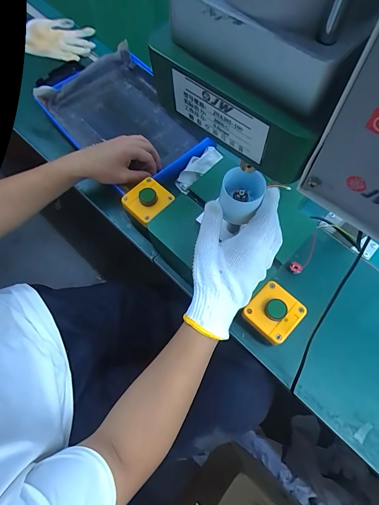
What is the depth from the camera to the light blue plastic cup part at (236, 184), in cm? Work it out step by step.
Edge pixels: (239, 166), (238, 225)
True size across the line of sight ≈ 7.4 cm
Size in pixels = sqrt((239 - 238)^2 + (225 - 166)^2) = 59 px
Focal length ≈ 300 px
Depth = focal length * true size / size in pixels = 300 * 7.4 / 59 = 37.6 cm
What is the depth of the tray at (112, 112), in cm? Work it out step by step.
Edge pixels: (78, 71), (174, 181)
True size across the line of sight ≈ 29.2 cm
Size in pixels = sqrt((174 - 78)^2 + (181 - 71)^2) = 146 px
Depth = focal length * true size / size in pixels = 300 * 29.2 / 146 = 60.0 cm
